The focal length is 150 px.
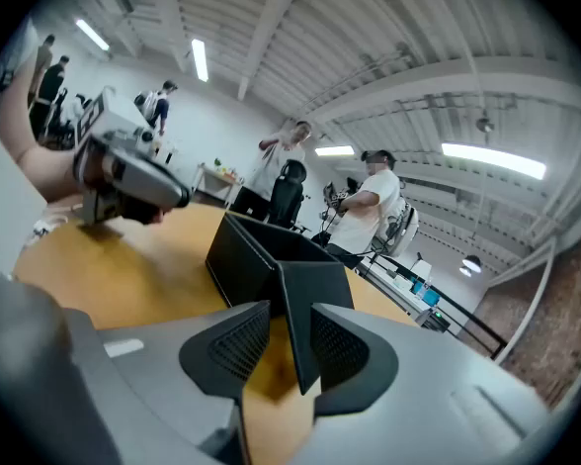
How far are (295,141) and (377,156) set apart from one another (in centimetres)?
66.0

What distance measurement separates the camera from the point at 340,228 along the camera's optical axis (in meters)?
0.982

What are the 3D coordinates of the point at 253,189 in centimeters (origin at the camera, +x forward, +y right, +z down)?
(123.7, -31.9, -36.9)

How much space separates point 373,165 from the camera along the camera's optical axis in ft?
3.063

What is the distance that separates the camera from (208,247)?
0.274 m

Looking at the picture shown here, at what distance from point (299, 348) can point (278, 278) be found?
64 mm

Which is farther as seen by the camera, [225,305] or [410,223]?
[410,223]

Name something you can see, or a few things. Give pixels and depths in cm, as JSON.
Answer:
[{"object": "box", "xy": [243, 255], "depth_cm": 16.7}]

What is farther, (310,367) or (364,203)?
(364,203)

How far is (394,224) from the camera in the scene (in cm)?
87.6

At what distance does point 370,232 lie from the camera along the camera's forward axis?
2.977ft

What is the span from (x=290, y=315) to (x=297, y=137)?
1322 mm

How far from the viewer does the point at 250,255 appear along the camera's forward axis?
159 millimetres

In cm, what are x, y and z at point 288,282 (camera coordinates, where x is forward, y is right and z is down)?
(13.4, -0.2, 4.6)

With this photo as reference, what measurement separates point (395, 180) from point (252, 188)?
1098mm

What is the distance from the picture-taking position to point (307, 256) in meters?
0.298

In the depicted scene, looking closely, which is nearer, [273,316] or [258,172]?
[273,316]

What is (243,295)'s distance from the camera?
0.157 m
